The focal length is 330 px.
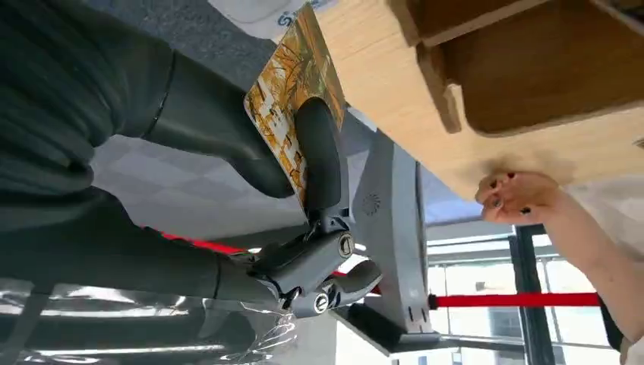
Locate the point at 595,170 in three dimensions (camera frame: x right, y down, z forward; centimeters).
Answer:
(36.6, -1.9, 43.6)

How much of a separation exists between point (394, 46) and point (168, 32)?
4.159ft

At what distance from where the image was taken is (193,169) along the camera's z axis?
2433 mm

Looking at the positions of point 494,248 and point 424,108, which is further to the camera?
point 494,248

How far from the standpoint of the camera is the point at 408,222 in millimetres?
1339

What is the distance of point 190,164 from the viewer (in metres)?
2.34

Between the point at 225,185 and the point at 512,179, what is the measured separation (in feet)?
8.10

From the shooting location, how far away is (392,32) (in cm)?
24.4

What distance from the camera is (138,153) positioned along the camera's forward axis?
7.302 feet

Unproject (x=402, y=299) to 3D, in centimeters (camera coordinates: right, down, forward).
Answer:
(27.5, 39.5, 112.7)

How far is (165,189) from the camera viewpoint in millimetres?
2828

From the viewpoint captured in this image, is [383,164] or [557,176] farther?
[383,164]

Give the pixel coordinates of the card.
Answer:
(292, 106)

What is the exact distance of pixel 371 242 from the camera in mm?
1260

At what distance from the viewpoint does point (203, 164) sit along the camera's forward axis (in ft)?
7.65

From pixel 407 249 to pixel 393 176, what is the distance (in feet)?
0.94

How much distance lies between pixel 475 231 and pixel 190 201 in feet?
9.06
